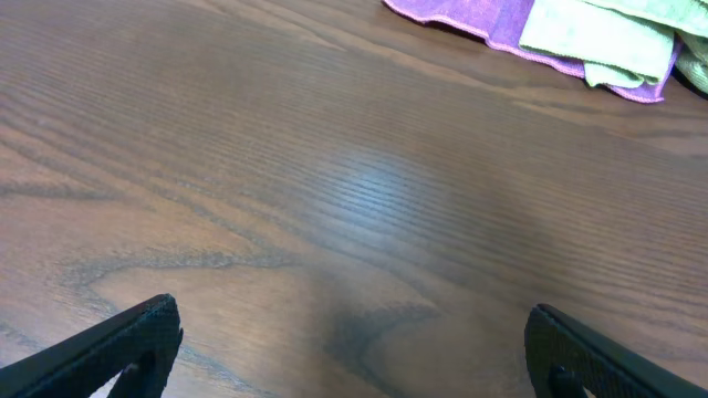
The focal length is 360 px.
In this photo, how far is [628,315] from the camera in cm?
20.3

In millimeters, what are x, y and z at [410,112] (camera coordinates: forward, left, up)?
(264, -44, 63)

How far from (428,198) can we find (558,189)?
3.68 inches

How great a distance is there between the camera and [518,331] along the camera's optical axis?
0.19 meters

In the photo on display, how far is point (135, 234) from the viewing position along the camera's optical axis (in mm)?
194

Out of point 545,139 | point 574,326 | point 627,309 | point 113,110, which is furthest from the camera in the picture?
point 545,139

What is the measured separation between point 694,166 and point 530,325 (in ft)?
0.94

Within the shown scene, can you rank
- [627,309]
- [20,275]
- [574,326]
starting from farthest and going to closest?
1. [627,309]
2. [20,275]
3. [574,326]

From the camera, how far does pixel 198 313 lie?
0.18 metres

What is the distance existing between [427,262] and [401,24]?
0.22 metres

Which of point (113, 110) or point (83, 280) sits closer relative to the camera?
point (83, 280)

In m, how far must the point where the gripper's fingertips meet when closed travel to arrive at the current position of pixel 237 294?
0.11

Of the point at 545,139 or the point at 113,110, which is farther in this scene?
the point at 545,139

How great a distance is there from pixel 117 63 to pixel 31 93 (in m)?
0.06

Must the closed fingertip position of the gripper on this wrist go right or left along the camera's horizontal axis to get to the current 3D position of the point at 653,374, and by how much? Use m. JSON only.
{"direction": "right", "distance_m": 0.052}

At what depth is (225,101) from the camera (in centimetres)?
24.9

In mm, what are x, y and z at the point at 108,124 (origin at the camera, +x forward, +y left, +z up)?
(228, 155, 47)

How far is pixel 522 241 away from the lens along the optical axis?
220 millimetres

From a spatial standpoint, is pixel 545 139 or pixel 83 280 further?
pixel 545 139

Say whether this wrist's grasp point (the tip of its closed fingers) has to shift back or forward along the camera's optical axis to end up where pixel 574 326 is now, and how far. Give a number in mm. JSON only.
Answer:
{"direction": "back", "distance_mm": 17}

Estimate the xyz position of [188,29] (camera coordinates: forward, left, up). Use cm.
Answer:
(28.1, 12.8, 13.3)

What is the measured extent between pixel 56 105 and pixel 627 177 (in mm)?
394

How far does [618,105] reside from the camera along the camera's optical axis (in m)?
0.29

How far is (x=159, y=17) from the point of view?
28.4 cm

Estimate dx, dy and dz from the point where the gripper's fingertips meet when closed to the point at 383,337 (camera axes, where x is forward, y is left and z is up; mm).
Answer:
(88, -17, -37)

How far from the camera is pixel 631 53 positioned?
0.948 feet

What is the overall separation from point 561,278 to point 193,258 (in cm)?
21.0
